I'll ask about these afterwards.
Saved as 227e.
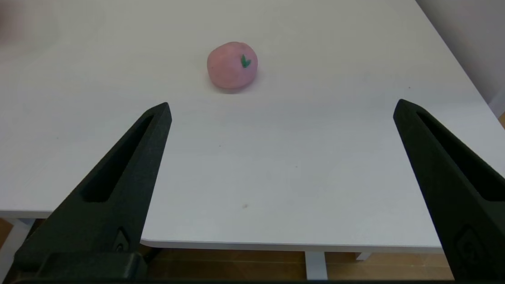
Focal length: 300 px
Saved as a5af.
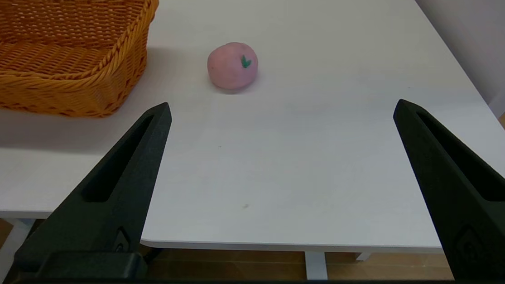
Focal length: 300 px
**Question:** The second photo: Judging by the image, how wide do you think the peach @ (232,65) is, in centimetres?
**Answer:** I'd estimate 6.2 cm.

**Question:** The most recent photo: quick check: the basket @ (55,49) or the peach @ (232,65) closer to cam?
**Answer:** I'd say the peach.

